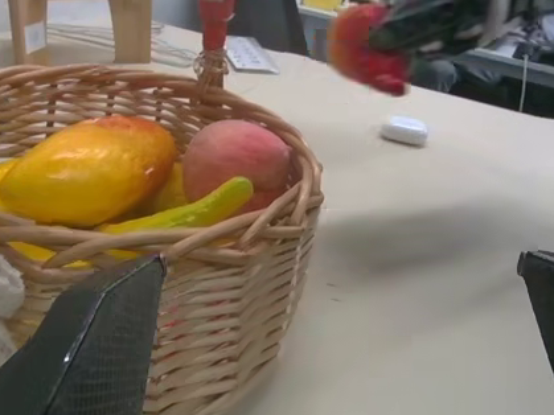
- I want to know how far pixel column 274, row 169 is from the camera.
- 27.9 cm
- Pixel column 79, row 360 vs the small white case at column 403, row 131, which is nearer the lens?
- pixel column 79, row 360
- Can you estimate how far pixel column 160, row 373 is from pixel column 163, row 123?
- 19.4 cm
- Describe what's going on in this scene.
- A basket holding what look like pieces of fruit sits on a pale table, with dark gripper fingers at the edges of the view. Toward the back, a blurry red object appears next to a dark shape above the table, and a small white item lies on the surface. Cables and other items can be seen in the background.
- What is the Euclidean distance between the small white case at column 403, row 131 and pixel column 300, row 399?
- 40.6 cm
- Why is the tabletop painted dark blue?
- The tabletop isn't dark blue; it's a pale cream or off-white colour.
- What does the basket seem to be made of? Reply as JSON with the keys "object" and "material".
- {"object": "basket", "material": "woven wicker"}
